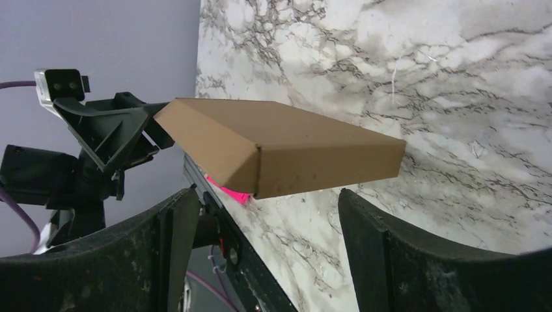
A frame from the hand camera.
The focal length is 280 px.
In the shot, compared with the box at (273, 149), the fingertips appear lower.
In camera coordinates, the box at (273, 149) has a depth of 16 cm.
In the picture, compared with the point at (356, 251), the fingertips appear higher.
